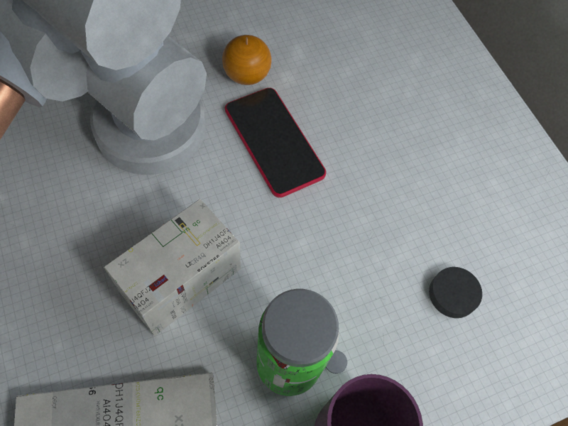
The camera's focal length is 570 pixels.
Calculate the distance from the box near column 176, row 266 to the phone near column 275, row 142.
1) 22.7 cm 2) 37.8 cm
1
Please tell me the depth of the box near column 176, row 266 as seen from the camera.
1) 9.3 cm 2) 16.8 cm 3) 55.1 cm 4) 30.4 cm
3
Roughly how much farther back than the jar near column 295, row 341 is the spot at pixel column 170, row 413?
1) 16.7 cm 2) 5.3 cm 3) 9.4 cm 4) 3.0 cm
3
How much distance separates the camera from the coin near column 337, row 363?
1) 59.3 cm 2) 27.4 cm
1
